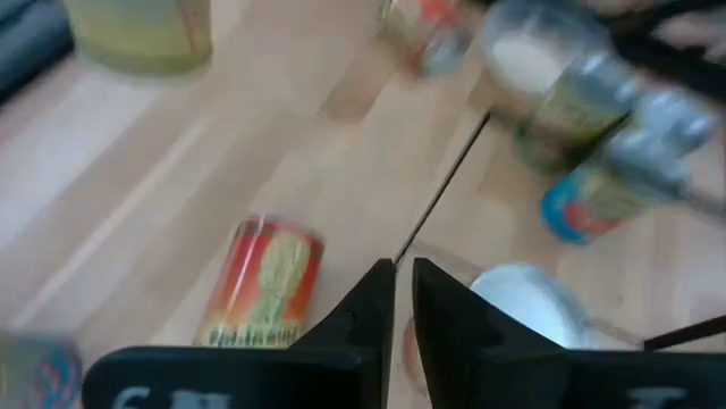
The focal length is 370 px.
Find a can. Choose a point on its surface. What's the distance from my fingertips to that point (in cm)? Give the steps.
Where the fingertips would meet: at (400, 272), depth ≈ 11.0 cm
Can: at (263, 291), depth ≈ 23.5 cm
Forward = object depth - fingertip depth = 23.5 - 11.0 = 12.5 cm
Right of the fingertips ≈ -7.6 cm
Down from the fingertips ≈ 3.4 cm
Distance = sqrt(forward^2 + right^2 + down^2) = sqrt(12.5^2 + (-7.6)^2 + 3.4^2) = 15.0 cm
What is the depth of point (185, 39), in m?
0.187
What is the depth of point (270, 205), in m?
0.332
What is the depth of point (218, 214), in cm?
32.0
